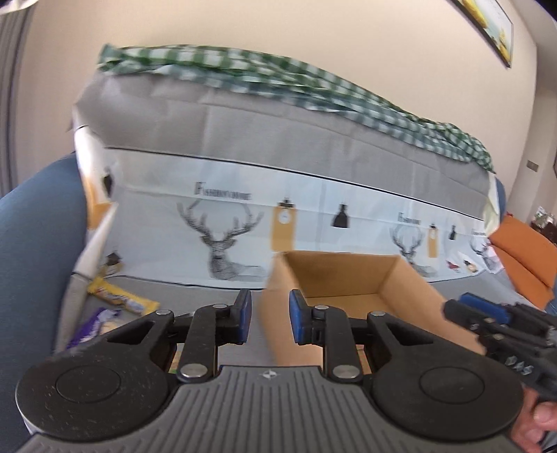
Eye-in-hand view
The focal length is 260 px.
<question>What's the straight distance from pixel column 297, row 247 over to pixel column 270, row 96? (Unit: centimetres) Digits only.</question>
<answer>37.4</answer>
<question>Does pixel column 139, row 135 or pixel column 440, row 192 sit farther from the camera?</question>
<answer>pixel column 440, row 192</answer>
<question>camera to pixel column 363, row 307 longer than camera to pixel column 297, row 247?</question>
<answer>No.</answer>
